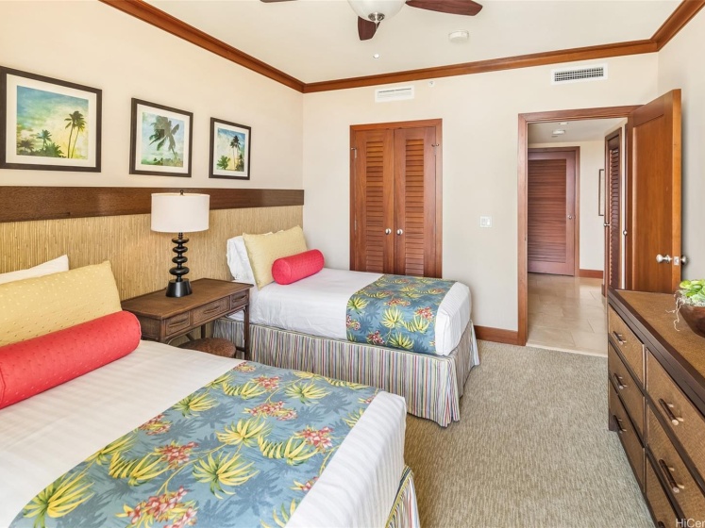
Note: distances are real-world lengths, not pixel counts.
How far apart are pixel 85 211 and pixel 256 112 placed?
2003 mm

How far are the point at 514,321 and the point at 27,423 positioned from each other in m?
3.72

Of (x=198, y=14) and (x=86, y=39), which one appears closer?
(x=86, y=39)

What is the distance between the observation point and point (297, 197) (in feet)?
15.0

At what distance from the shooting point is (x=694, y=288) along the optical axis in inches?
66.0

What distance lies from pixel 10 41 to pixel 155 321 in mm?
1587

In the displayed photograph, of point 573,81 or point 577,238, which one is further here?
point 577,238

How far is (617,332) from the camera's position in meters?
2.15

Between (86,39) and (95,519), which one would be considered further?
(86,39)

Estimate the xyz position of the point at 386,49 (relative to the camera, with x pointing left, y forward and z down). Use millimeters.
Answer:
(-300, 3458, -1888)

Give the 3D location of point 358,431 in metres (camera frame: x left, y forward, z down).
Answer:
(-0.02, 1.27, 0.54)

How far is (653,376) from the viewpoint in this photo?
1.57 metres

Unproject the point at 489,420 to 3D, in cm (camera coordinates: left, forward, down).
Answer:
(-90, 257, 102)

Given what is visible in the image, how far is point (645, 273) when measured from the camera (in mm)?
2929

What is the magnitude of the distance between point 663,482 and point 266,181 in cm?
372

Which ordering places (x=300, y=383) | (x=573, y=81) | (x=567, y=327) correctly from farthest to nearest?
1. (x=567, y=327)
2. (x=573, y=81)
3. (x=300, y=383)

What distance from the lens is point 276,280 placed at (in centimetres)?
325

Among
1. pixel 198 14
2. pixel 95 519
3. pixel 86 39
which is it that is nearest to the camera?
pixel 95 519

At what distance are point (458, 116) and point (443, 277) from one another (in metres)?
1.65

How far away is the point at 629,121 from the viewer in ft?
10.6

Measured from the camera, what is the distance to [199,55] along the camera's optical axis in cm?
315

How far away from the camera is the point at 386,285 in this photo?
3.24 meters

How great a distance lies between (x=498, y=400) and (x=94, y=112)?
3249 millimetres
